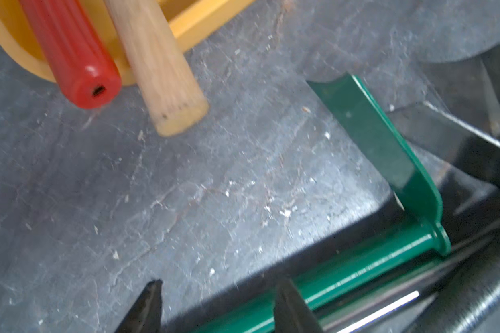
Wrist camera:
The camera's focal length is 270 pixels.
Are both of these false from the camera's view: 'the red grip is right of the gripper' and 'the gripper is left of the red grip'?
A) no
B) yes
B
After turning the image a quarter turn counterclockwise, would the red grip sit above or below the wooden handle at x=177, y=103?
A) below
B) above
A
